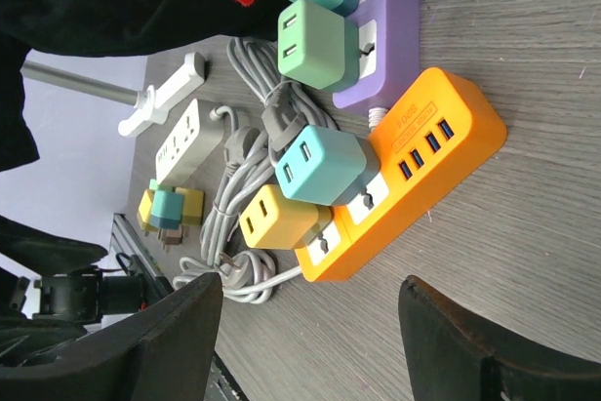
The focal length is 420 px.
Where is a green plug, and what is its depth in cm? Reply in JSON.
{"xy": [317, 36], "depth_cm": 24.0}
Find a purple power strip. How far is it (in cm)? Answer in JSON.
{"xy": [392, 36], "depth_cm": 25.0}
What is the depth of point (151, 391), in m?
0.088
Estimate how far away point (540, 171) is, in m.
0.201
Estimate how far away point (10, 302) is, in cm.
36.0
